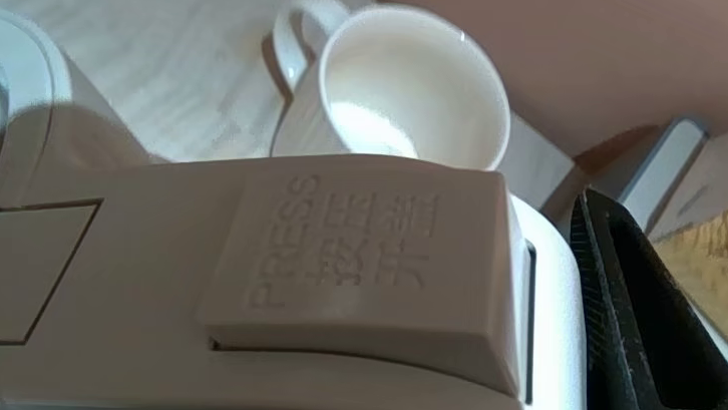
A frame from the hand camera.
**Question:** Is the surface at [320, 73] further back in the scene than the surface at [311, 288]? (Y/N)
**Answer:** Y

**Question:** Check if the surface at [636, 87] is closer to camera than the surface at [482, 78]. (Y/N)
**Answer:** N

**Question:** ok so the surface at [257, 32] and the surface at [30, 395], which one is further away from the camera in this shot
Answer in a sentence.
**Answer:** Between the surface at [257, 32] and the surface at [30, 395], the one lying at greater depth is the surface at [257, 32].

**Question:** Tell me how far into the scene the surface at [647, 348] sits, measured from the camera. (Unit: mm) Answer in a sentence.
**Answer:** The depth of the surface at [647, 348] is 76 millimetres.

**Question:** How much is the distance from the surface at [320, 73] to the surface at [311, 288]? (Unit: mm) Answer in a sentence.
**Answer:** The 3D distance between the surface at [320, 73] and the surface at [311, 288] comes to 218 millimetres.

